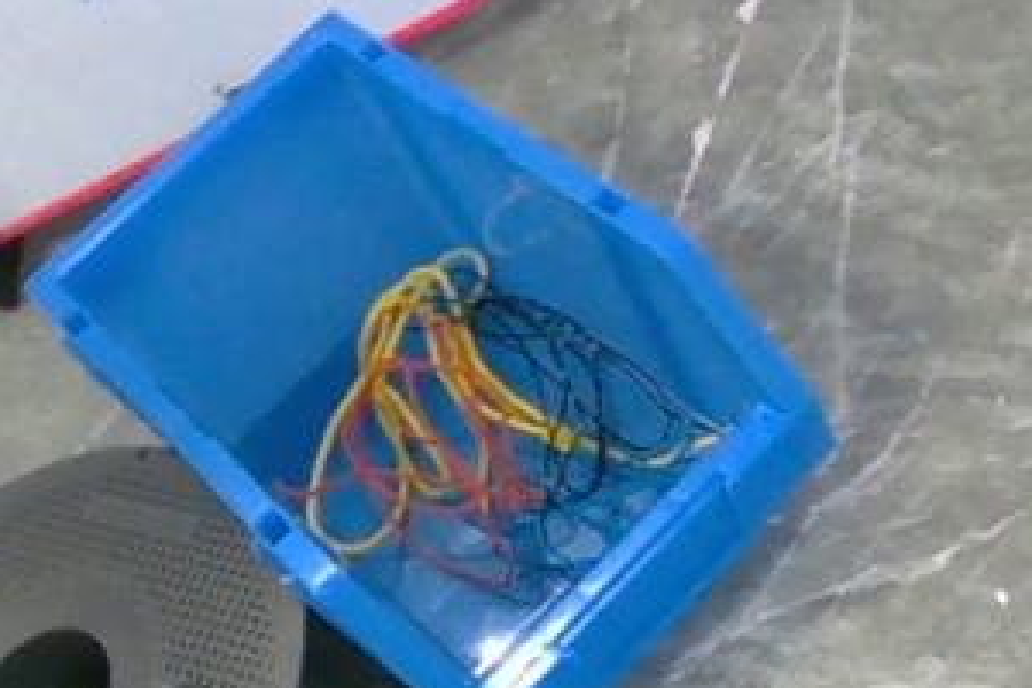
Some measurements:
Right or left: which direction should I push the blue bin at 345,177 to widen its gap from the photo's centre line?
Answer: Left.
Should the camera pan left to bring the dark grey two-disc spool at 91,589 to the centre of the shot?
Answer: Yes.
